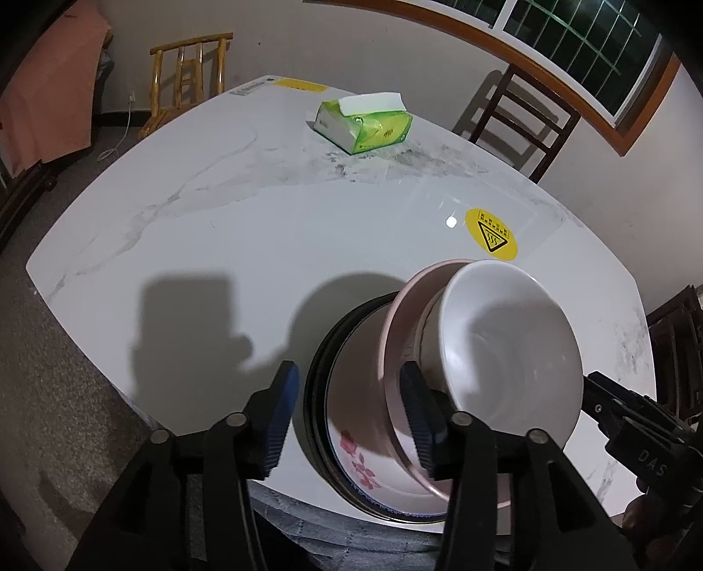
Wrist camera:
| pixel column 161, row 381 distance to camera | 17.4 centimeters |
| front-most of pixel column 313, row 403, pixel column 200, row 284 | Pixel column 313, row 403 |
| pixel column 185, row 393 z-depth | 17.6 centimeters |
